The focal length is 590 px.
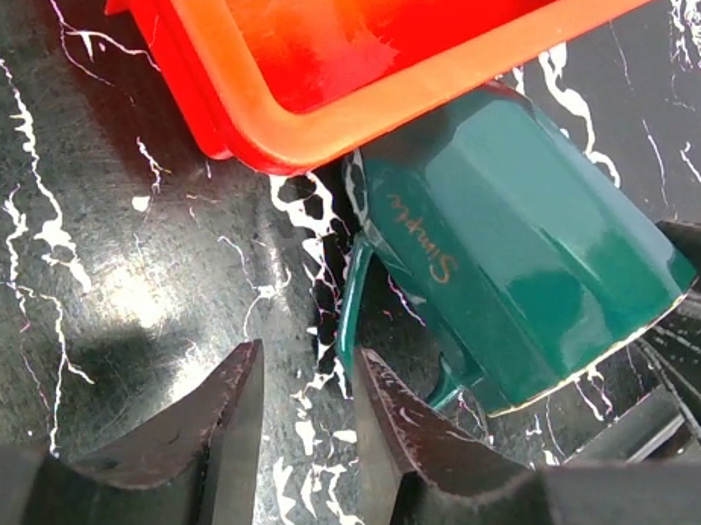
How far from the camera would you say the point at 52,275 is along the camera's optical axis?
192mm

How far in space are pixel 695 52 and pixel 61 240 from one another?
15.24 inches

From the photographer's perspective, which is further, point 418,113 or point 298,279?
point 298,279

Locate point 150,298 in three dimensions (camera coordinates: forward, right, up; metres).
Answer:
(0.208, -0.072, -0.013)

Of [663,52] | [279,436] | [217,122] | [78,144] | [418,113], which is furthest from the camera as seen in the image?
[663,52]

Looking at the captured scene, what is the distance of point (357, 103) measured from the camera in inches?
6.39

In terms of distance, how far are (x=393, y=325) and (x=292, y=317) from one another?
0.049 metres

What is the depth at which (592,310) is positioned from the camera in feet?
0.599

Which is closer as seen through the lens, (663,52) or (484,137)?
(484,137)

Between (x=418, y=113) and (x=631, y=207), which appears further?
(x=631, y=207)

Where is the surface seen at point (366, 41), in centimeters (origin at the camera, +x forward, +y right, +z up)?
(25.6, 0.6, 9.4)

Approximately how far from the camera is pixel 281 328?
23.3cm

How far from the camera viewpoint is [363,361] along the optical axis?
12.7 centimetres

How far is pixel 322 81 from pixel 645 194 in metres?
0.216

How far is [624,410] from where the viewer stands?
0.336 metres

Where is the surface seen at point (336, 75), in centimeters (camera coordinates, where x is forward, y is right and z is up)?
(24.7, -0.6, 7.7)

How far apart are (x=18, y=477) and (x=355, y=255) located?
20.8 centimetres

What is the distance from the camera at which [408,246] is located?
213 mm

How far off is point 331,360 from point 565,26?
14.9 cm

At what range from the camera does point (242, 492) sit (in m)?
0.104

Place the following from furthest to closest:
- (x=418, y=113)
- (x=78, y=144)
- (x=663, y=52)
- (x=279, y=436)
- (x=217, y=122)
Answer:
(x=663, y=52) > (x=279, y=436) > (x=78, y=144) > (x=418, y=113) > (x=217, y=122)

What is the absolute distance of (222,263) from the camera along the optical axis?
0.730 feet

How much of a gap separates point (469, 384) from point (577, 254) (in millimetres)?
62
